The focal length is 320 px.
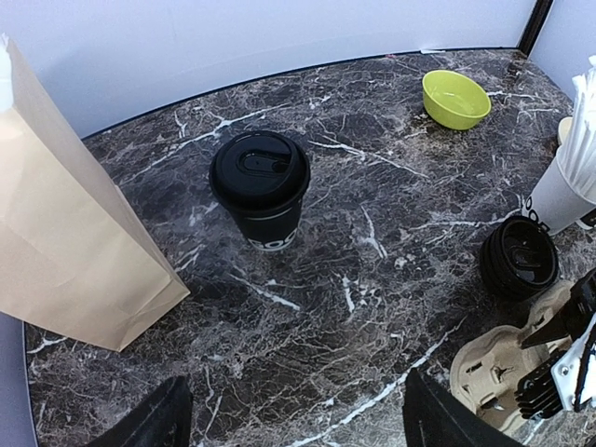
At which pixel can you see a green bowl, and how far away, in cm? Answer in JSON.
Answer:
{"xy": [454, 98], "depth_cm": 44.8}

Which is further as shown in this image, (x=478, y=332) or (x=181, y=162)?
(x=181, y=162)

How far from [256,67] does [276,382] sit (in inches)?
19.27

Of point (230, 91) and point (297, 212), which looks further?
point (230, 91)

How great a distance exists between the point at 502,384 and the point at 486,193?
248mm

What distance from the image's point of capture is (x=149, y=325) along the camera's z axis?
314mm

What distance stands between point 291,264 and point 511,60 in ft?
2.302

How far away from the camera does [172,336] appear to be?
1.030ft

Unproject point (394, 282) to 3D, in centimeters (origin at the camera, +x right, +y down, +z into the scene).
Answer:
(11.3, 6.3, 33.1)

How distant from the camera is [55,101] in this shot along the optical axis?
0.410m

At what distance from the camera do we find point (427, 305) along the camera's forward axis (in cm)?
31.6

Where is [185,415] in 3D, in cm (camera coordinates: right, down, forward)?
(-3.4, 6.3, 8.8)

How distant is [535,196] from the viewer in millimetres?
327

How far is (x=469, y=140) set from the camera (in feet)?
1.402

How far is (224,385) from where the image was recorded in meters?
0.288

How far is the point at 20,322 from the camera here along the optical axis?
319mm

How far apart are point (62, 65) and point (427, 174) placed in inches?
22.54

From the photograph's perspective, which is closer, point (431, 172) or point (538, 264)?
point (538, 264)
